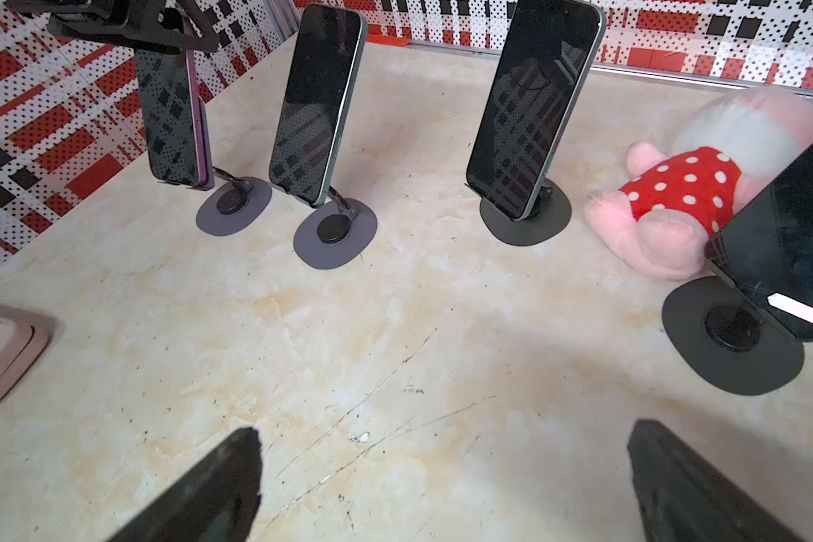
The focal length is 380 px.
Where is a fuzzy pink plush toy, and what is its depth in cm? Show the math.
Position in the image: (657, 221)
Edge pixels: (621, 258), (773, 87)
Span in pixels = √((773 − 621)² + (258 − 87)²) = 229 px
True span ≈ 16.3 cm
Depth = focal length × true span ÷ span in pixels = 380 × 16.3 ÷ 229 = 27.0 cm
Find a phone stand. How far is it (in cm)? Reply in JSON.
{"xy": [736, 349], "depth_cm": 26.2}
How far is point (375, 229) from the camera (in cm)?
38.4
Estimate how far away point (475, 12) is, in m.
0.576
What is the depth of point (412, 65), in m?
0.562
